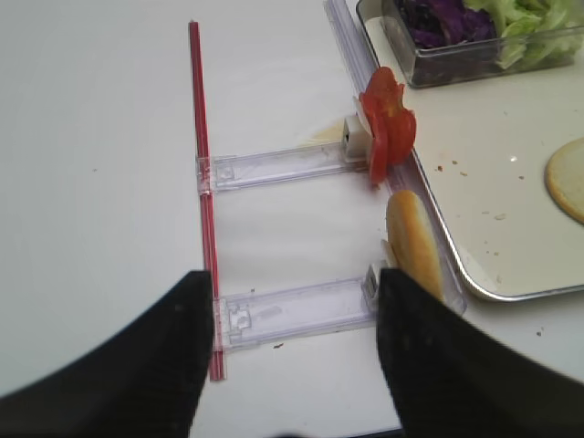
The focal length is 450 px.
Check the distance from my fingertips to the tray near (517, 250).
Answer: That's about 0.293 m.
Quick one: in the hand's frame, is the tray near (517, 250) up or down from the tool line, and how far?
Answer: The gripper should go 0.098 m down.
